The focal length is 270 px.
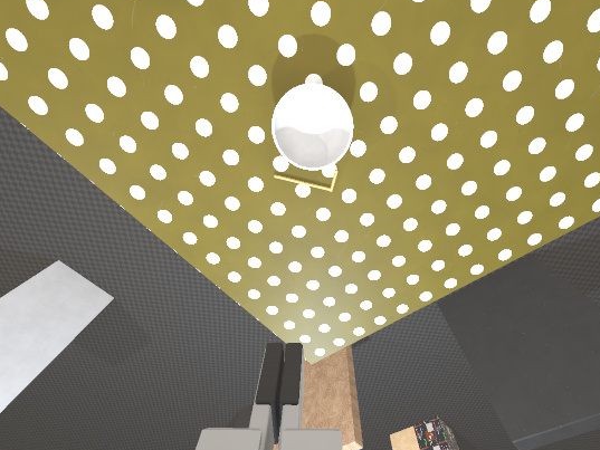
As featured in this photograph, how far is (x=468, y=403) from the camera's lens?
1.99m

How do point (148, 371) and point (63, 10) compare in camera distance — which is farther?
point (148, 371)

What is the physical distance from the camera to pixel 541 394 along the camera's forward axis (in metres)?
0.94

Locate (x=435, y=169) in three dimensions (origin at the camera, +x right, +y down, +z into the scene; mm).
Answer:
(184, -75, 357)

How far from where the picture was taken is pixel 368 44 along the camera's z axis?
0.998 feet

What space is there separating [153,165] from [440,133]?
38.0 cm

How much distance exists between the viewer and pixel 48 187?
141.6 centimetres

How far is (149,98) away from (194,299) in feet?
5.01

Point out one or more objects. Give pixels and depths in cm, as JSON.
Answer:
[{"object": "hex key", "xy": [311, 184], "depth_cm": 37.6}, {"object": "bowl", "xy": [312, 126], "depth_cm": 34.3}]

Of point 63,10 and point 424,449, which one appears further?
point 424,449

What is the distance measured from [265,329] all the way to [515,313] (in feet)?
4.58

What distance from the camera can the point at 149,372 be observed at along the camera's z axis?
201.5cm

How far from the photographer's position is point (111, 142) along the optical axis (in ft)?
1.23

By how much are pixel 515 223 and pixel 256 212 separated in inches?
15.23

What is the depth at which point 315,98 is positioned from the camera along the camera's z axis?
1.070 ft

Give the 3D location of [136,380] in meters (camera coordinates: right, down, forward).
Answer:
(-1.189, 1.146, 2.064)

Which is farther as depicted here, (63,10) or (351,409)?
(351,409)

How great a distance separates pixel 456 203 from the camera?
0.38 m
